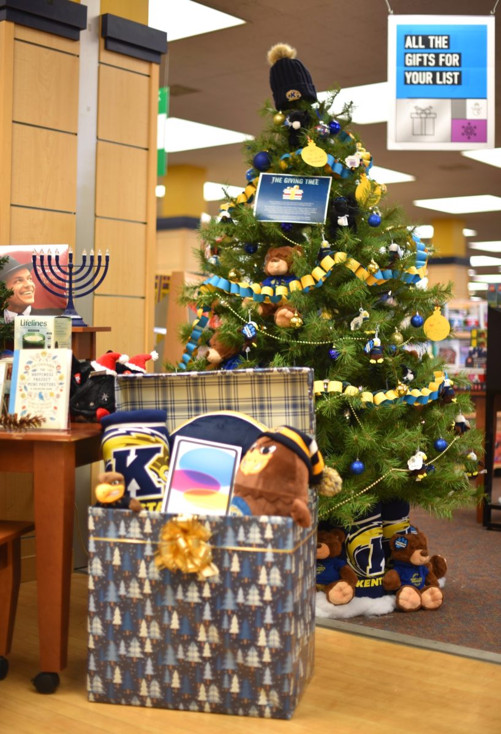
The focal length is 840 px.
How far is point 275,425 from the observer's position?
232cm

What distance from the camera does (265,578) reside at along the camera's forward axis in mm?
2016

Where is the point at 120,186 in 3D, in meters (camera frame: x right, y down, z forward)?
(-0.58, -0.81, 3.81)

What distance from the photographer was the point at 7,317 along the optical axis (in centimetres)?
284

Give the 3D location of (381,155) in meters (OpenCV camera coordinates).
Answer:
(1.55, -2.51, 9.98)

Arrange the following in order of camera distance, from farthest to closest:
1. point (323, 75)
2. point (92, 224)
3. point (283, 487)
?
point (323, 75)
point (92, 224)
point (283, 487)

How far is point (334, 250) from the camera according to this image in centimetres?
302

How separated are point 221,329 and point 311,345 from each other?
1.10ft

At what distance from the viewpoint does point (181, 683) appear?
2092mm

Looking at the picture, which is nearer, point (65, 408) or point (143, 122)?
point (65, 408)

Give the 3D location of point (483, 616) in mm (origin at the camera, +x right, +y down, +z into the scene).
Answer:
(843, 905, 3053)

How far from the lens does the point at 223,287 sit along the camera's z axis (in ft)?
10.2

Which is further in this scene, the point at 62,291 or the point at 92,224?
the point at 92,224

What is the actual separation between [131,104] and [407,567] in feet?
7.71

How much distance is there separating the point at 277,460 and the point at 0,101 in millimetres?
2120

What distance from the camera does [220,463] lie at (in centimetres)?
219

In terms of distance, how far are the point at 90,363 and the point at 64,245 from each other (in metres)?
0.51

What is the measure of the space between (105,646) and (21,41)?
245 centimetres

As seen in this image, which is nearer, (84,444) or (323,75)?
(84,444)

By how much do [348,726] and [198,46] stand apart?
18.7 feet

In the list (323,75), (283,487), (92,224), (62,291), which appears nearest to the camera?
(283,487)

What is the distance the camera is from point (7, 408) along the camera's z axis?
2570 mm

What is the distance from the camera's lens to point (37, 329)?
250 centimetres
